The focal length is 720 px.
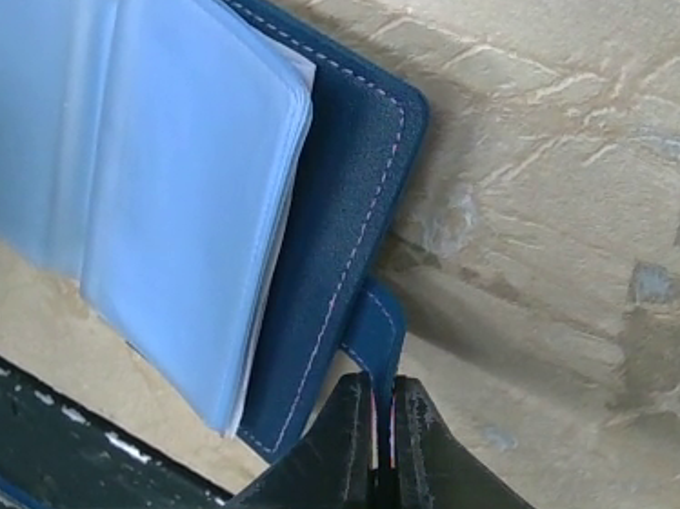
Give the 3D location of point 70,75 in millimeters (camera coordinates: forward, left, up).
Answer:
(173, 62, 41)

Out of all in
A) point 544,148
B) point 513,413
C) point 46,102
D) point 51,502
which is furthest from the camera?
point 51,502

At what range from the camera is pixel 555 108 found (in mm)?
131

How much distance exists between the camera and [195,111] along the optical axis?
150mm

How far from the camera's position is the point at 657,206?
127mm

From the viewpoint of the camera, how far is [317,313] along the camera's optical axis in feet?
0.52

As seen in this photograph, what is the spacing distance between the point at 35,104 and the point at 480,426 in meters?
0.13

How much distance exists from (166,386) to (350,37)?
0.405 feet

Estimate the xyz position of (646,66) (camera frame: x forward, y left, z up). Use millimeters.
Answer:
(120, -52, 32)

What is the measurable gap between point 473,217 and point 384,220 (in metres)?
0.02

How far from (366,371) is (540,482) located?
0.06 metres

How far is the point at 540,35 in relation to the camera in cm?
12.7

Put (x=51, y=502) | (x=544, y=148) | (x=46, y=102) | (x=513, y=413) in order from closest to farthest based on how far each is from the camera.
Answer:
(x=544, y=148)
(x=513, y=413)
(x=46, y=102)
(x=51, y=502)

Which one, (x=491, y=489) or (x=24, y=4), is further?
(x=24, y=4)

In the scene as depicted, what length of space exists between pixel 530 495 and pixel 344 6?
0.12 meters

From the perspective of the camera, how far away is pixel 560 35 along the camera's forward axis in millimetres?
126

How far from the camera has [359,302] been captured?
6.07 inches

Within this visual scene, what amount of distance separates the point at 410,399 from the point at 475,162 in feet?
0.16

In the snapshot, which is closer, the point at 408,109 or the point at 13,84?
the point at 408,109

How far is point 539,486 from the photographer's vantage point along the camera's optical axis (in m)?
0.16

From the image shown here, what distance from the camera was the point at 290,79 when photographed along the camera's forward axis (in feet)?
0.43

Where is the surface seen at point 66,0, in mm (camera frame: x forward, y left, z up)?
(165, 60, 55)

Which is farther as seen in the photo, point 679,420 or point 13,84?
point 13,84
